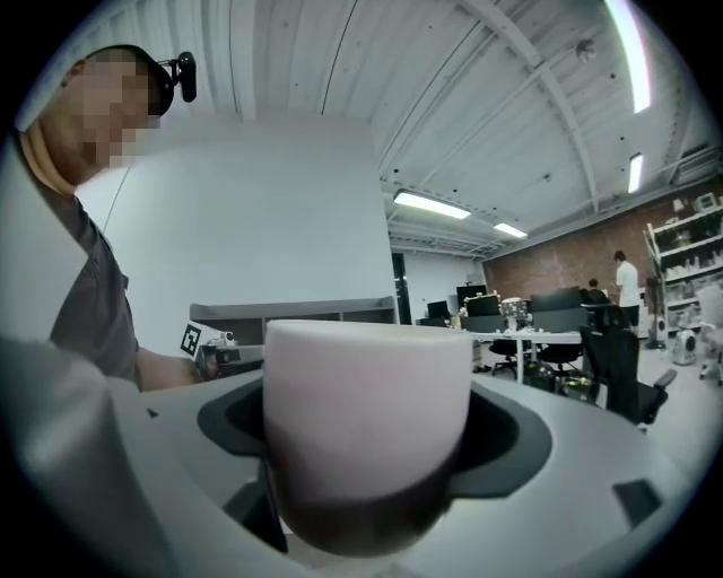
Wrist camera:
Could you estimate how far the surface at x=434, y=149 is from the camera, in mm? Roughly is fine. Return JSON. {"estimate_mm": 1471}
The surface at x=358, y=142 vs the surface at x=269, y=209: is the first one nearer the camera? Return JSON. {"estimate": false}
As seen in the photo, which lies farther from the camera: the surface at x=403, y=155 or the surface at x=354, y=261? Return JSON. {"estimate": "surface at x=403, y=155"}
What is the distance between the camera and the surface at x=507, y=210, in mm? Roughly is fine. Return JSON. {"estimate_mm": 2552}
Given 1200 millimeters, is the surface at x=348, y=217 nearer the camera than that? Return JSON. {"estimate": true}
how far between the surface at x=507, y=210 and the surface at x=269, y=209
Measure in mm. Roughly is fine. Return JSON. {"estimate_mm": 3887}
